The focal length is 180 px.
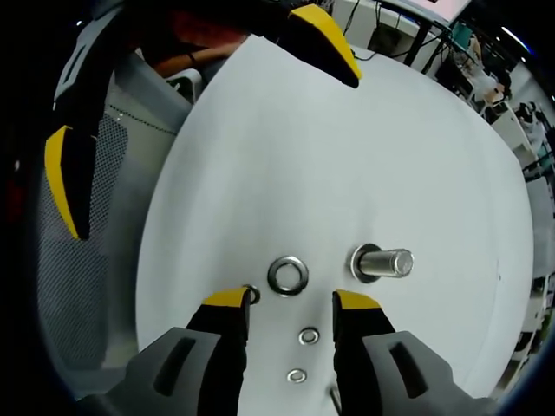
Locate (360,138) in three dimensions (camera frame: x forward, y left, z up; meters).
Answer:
(0.192, -0.090, 0.088)

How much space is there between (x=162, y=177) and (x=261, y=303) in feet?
0.570

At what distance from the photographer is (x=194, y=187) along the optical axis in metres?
0.174

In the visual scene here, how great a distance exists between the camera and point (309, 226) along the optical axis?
6.50 inches

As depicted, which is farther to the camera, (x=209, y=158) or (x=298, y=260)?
(x=209, y=158)

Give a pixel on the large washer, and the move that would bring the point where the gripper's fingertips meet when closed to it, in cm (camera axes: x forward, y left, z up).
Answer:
(288, 275), offset (2.8, 0.0, 0.7)

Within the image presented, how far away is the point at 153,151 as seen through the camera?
0.733 feet

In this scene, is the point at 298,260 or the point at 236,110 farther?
the point at 236,110

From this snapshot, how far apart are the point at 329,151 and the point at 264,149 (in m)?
0.070

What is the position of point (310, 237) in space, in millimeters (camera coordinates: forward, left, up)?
(163, -23, -23)

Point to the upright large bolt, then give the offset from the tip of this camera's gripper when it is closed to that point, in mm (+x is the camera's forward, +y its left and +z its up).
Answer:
(385,261), offset (-20, -62, 30)

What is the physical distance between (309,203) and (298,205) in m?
0.010

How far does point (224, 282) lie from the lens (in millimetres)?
151

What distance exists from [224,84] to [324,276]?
0.287 metres

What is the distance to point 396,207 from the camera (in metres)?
0.171

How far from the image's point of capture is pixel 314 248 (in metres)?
0.160

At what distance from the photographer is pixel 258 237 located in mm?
162

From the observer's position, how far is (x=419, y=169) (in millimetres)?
184

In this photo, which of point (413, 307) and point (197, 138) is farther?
point (197, 138)
